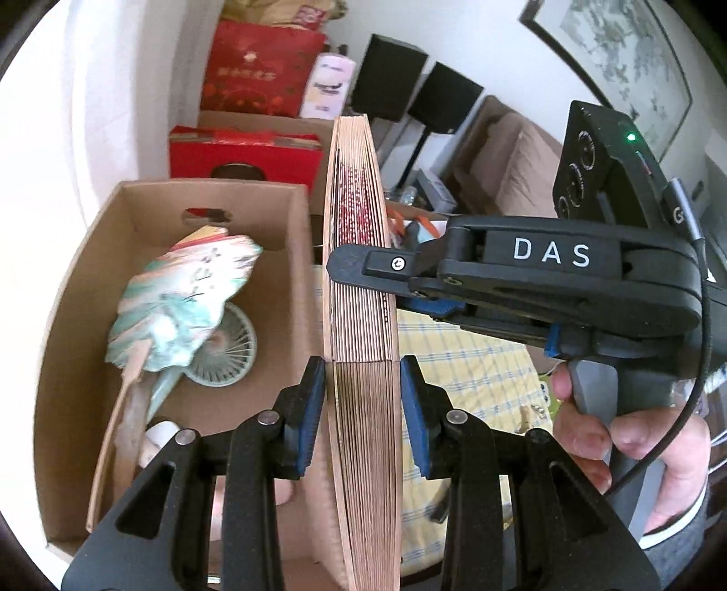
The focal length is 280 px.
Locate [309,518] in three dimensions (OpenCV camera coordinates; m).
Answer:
(-0.044, 0.196, 0.181)

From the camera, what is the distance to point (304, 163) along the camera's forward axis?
497 millimetres

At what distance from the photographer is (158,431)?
17.9 centimetres

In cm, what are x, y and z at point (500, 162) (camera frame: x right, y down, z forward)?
(50.9, -47.5, 84.6)

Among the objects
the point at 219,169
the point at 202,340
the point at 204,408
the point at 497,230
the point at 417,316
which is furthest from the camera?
the point at 219,169

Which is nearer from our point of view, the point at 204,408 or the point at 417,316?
the point at 204,408

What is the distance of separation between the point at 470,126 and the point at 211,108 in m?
0.937

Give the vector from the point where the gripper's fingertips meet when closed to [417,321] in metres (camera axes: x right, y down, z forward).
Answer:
(0.079, 0.005, 0.249)

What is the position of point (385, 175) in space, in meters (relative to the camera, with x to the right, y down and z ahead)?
(0.102, -0.479, 1.068)

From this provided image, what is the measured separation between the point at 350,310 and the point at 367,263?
0.079 ft

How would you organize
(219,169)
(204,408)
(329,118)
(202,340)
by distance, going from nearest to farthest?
(202,340), (204,408), (219,169), (329,118)

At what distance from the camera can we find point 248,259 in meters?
0.232

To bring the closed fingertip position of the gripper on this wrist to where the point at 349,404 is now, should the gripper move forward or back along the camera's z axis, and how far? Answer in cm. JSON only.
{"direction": "back", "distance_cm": 2.2}

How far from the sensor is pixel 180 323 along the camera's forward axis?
0.646 ft

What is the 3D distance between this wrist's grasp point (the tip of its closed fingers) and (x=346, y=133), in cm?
14.5

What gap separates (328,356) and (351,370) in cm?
1.1

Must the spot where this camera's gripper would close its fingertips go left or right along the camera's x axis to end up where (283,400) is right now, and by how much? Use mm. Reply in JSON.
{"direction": "left", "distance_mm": 26}

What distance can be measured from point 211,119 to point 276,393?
0.536 m

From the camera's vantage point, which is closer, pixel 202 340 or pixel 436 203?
pixel 202 340

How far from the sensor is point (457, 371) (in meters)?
0.351

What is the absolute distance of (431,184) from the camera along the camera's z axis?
3.195ft

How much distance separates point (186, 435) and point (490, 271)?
95mm

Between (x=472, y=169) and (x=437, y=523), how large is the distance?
111.9 cm

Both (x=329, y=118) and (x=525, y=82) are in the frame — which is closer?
(x=329, y=118)

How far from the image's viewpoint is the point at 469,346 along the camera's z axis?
38.6cm

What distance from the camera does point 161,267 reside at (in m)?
0.254

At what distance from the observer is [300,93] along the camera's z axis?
18.50 inches
